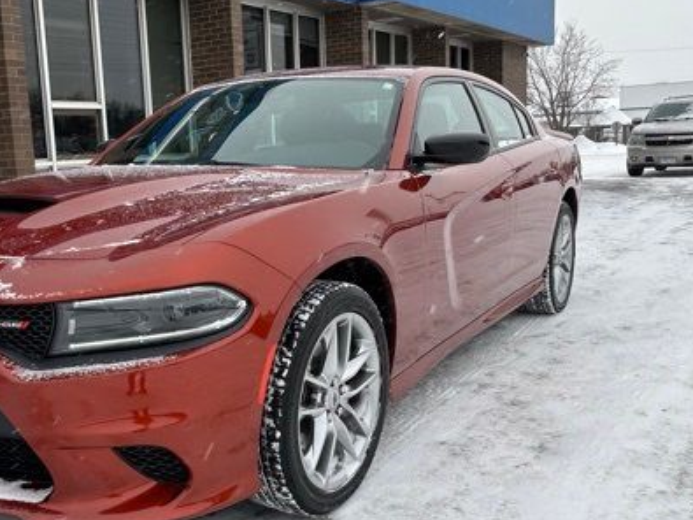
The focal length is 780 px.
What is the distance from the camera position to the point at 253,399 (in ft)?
6.99

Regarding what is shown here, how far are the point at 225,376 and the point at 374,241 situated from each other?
89 cm

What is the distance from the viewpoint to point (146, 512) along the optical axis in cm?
196

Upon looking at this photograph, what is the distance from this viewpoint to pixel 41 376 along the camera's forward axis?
188cm

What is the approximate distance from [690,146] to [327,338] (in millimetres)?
14923

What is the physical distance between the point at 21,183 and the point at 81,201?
584 mm

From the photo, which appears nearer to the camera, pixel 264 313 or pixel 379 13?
pixel 264 313

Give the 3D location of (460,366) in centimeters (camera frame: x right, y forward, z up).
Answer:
(59, 416, -56)

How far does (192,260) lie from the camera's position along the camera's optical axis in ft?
6.64

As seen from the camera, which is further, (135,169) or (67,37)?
(67,37)

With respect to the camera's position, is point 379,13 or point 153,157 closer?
point 153,157

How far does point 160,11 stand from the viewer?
9.09m

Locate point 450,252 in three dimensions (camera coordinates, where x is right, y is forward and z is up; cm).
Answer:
(43, 335, 3)

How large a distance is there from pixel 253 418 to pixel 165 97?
302 inches

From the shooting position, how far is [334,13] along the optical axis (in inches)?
470

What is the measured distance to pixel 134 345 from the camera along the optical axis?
1.94m

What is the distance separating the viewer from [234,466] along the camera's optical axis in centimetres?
211

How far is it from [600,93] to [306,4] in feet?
144

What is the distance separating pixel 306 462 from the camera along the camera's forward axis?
2.39 metres

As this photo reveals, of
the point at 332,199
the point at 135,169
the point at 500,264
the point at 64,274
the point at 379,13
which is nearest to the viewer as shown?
the point at 64,274

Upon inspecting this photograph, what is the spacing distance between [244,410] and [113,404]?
1.22 feet

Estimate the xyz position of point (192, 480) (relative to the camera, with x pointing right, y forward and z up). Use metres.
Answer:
(-0.40, 2.02, -0.58)

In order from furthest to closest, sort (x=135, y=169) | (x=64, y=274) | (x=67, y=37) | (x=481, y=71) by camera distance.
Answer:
1. (x=481, y=71)
2. (x=67, y=37)
3. (x=135, y=169)
4. (x=64, y=274)
